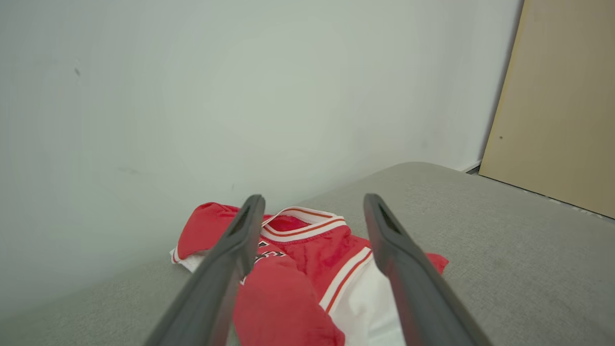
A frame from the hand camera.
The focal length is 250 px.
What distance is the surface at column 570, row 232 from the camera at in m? 0.361 metres
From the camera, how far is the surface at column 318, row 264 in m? 0.287 metres
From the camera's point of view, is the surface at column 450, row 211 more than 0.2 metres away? yes
